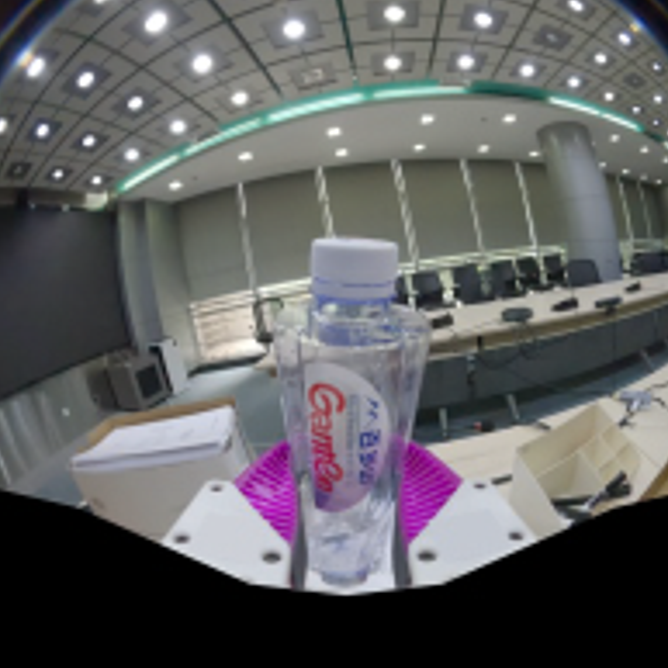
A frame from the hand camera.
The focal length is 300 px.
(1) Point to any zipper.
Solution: not in frame
